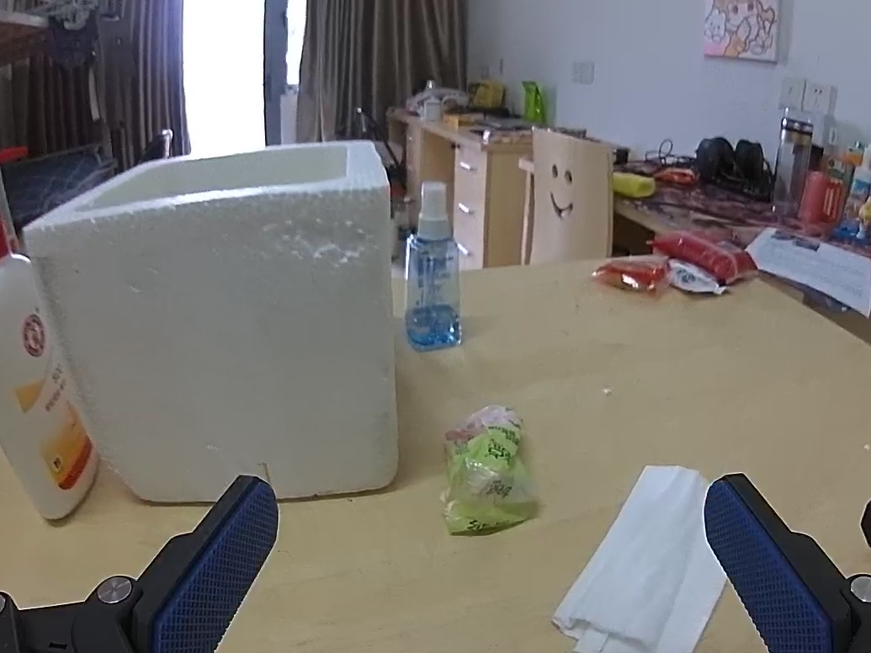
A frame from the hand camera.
Answer: to be horizontally centred in the photo, the white foam box at (x=216, y=298) moves right.
In this photo, the way the blue spray bottle must go, left or right, to reach the white foam box at (x=216, y=298) is left.
Relative to the white tissue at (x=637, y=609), the blue spray bottle is on the left in the image.
the blue spray bottle is the destination; in depth from the camera, the small green soft packet goes farther
The white foam box at (x=216, y=298) is the target; the vertical direction the small green soft packet needs to travel in the image is up.
